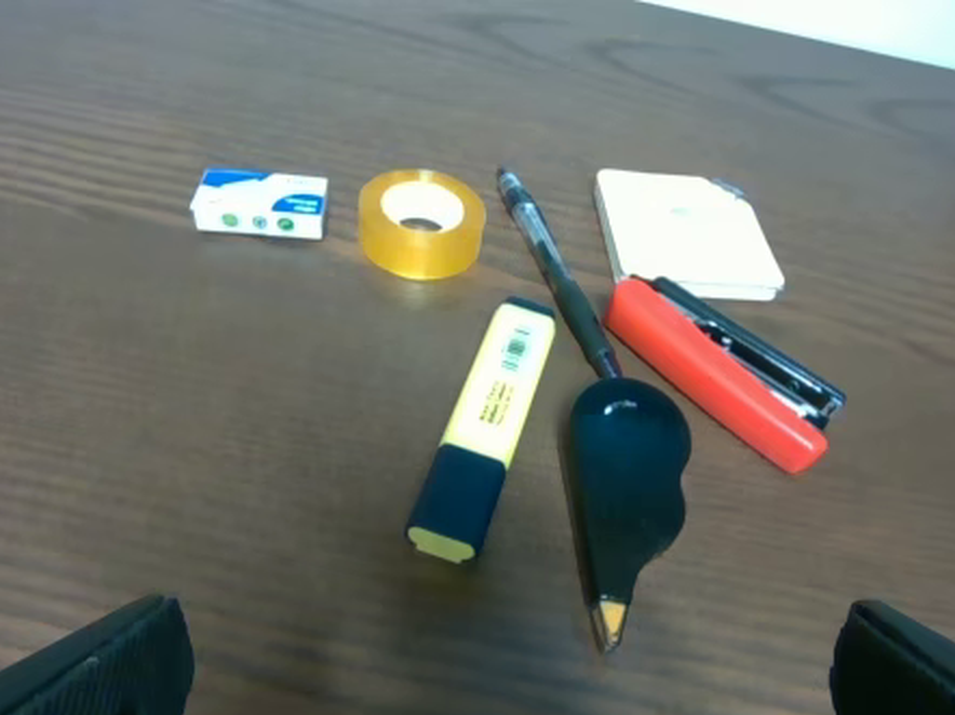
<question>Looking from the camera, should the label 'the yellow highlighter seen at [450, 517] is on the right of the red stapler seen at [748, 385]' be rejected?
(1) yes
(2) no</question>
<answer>(1)</answer>
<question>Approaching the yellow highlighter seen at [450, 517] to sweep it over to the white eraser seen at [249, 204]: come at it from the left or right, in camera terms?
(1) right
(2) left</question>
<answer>(1)</answer>
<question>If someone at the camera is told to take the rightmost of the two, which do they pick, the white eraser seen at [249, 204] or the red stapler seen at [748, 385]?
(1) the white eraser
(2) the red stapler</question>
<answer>(2)</answer>
